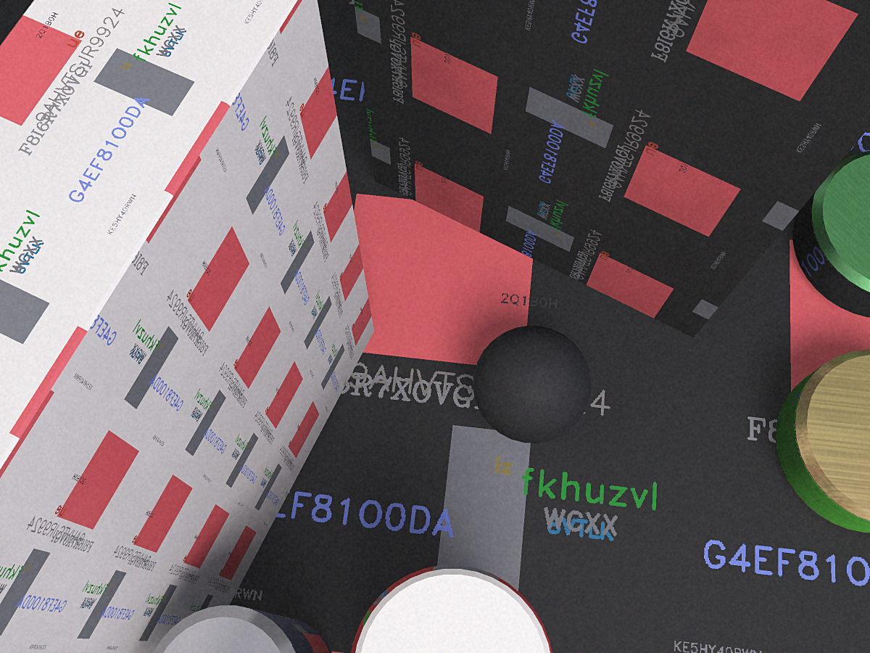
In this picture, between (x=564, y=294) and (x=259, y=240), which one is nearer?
(x=259, y=240)

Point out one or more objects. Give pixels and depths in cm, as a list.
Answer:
- ball (532, 384): 42.7 cm

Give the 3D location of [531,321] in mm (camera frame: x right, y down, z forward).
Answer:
(51, -3, 496)

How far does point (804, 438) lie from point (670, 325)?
0.089m

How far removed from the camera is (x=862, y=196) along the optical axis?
48.2 centimetres

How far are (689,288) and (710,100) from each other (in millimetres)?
141

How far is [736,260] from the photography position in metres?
0.404

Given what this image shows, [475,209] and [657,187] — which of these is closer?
[657,187]

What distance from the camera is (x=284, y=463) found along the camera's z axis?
43.0cm

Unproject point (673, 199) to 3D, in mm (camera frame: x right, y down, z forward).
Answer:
(98, -52, 388)

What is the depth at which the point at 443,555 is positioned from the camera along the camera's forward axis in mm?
456

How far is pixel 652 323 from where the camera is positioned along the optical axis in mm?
496

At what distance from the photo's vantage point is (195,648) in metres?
0.315

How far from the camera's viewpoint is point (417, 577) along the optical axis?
0.314m

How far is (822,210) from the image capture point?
479 millimetres

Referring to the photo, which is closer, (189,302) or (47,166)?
(47,166)

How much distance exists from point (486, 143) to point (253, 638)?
231 millimetres

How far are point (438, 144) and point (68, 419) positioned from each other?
0.272 meters
